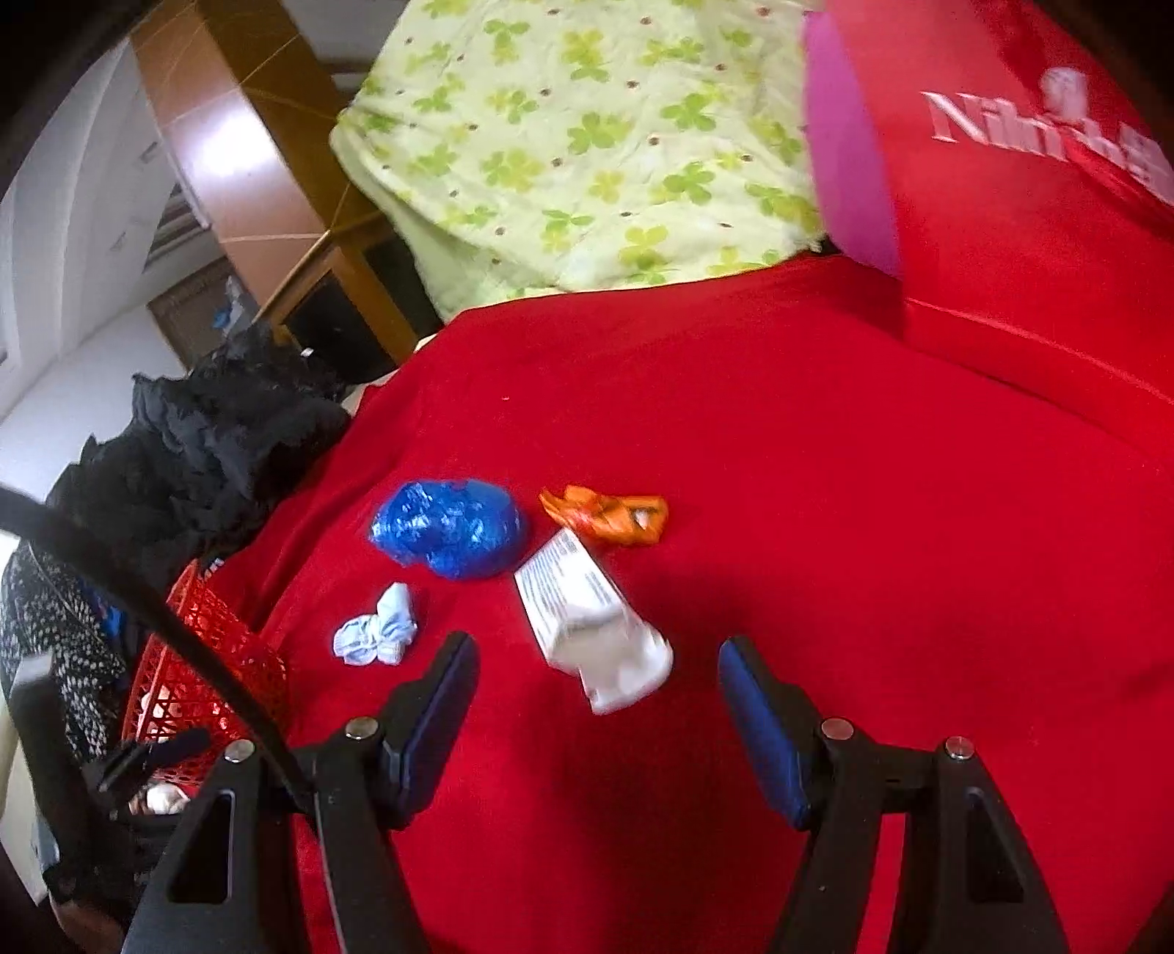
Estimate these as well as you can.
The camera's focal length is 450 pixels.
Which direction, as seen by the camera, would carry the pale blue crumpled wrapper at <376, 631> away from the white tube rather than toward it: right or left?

left

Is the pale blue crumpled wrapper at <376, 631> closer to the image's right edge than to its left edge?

no

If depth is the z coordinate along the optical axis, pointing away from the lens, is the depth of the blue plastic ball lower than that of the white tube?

no

